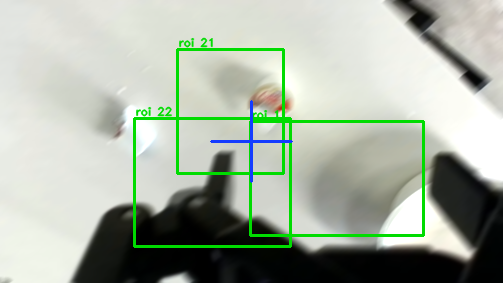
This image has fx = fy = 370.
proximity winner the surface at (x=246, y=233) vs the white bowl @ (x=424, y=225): the surface at (x=246, y=233)
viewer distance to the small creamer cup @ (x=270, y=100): 30.8 centimeters
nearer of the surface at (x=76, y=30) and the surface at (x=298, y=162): the surface at (x=76, y=30)
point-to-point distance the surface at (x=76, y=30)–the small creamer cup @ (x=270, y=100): 17.7 centimeters
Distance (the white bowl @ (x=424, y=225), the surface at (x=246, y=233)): 37.0 centimeters
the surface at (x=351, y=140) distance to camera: 36.0 centimeters
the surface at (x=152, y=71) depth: 33.2 centimeters
